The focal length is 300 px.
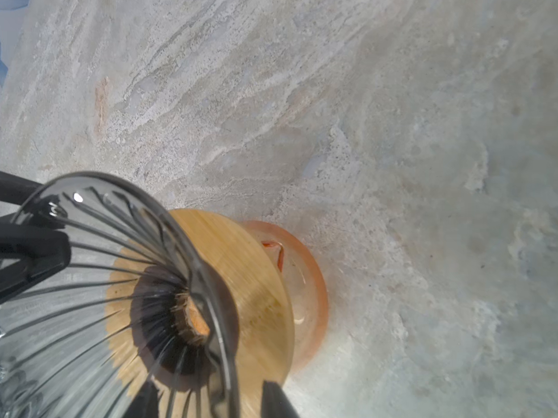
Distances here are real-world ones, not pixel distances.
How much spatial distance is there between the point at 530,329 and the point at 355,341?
84 millimetres

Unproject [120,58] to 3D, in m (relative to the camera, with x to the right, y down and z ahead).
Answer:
(-0.161, -0.144, 0.284)

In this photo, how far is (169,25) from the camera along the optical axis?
26.9 centimetres

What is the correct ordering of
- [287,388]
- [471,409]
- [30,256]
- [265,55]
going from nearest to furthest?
[30,256], [471,409], [287,388], [265,55]

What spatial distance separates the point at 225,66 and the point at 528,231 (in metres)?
0.218

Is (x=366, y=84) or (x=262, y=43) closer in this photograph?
(x=366, y=84)

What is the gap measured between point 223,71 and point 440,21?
0.470ft

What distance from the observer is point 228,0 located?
25.3cm

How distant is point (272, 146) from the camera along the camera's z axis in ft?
0.761

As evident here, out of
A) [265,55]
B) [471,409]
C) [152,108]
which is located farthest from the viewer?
[152,108]

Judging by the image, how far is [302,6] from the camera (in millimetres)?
235

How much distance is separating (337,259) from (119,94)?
252mm

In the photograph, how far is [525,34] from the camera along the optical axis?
0.653 ft

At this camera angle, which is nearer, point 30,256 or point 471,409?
point 30,256

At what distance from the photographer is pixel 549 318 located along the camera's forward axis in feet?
0.603

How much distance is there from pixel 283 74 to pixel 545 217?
0.169 meters

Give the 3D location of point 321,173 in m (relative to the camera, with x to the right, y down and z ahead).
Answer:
(0.026, -0.022, 0.220)

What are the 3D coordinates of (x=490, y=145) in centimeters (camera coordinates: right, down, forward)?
(11.1, -3.1, 19.8)

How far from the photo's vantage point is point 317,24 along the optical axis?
9.08 inches

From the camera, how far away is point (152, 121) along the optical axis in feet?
0.872

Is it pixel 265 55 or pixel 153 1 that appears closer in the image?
pixel 265 55

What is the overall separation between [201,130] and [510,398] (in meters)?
0.250

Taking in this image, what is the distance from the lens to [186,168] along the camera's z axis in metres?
0.252
